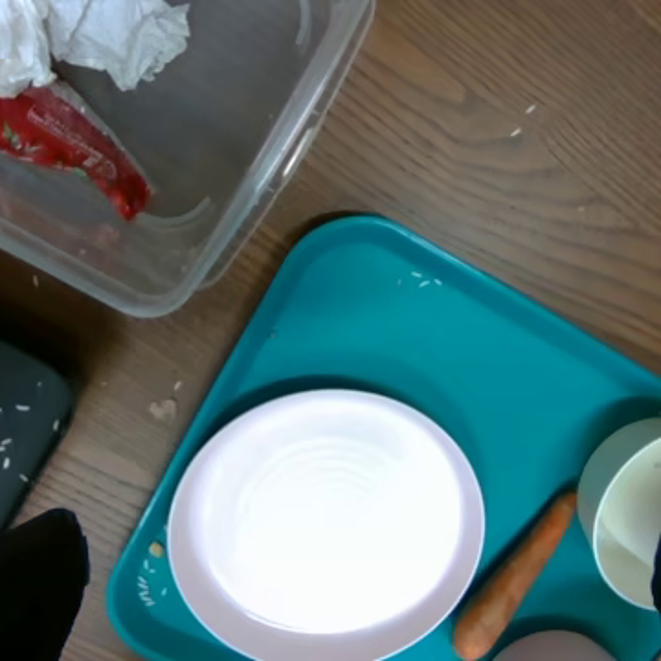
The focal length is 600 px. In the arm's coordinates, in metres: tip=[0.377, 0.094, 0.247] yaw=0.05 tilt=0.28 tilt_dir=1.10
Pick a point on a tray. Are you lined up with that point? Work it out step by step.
Tray: at (384, 320)
Where the gripper would land: (307, 297)
Offset right in the picture ≈ 0.044 m
Offset up in the picture ≈ -0.013 m
Picture right, in the arm's axes = (cos(yaw), sin(yaw)) = (cos(0.05), sin(0.05)) = (0.999, 0.050)
Picture up, in the arm's axes = (-sin(yaw), cos(yaw)) = (-0.050, 0.999)
Move = offset right × picture right + offset up × picture up = 0.044 × (0.999, 0.050) + (-0.013) × (-0.050, 0.999) = (0.045, -0.011) m
Goal = tip + move = (0.377, 0.094) + (0.045, -0.011) = (0.422, 0.083) m
Distance to move = √(0.045² + (-0.011)²) = 0.046 m
Lined up (within 0.02 m)? 0.046 ≥ 0.02, so no
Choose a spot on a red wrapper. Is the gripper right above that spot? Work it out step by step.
Red wrapper: at (33, 127)
Where the gripper would land: (307, 297)
Offset right in the picture ≈ -0.125 m
Offset up in the picture ≈ 0.085 m
Picture right, in the arm's axes = (cos(yaw), sin(yaw)) = (cos(0.05), sin(0.05)) = (0.999, 0.050)
Picture up, in the arm's axes = (-sin(yaw), cos(yaw)) = (-0.050, 0.999)
Move = offset right × picture right + offset up × picture up = -0.125 × (0.999, 0.050) + 0.085 × (-0.050, 0.999) = (-0.129, 0.079) m
Goal = tip + move = (0.377, 0.094) + (-0.129, 0.079) = (0.248, 0.173) m
Distance to move = √((-0.129)² + 0.079²) = 0.151 m
Lined up (within 0.02 m)? 0.151 ≥ 0.02, so no
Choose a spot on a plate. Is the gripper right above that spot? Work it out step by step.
Plate: at (327, 522)
Where the gripper would land: (307, 297)
Offset right in the picture ≈ 0.011 m
Offset up in the picture ≈ -0.139 m
Picture right, in the arm's axes = (cos(yaw), sin(yaw)) = (cos(0.05), sin(0.05)) = (0.999, 0.050)
Picture up, in the arm's axes = (-sin(yaw), cos(yaw)) = (-0.050, 0.999)
Move = offset right × picture right + offset up × picture up = 0.011 × (0.999, 0.050) + (-0.139) × (-0.050, 0.999) = (0.018, -0.138) m
Goal = tip + move = (0.377, 0.094) + (0.018, -0.138) = (0.395, -0.044) m
Distance to move = √(0.018² + (-0.138)²) = 0.139 m
Lined up (within 0.02 m)? 0.139 ≥ 0.02, so no
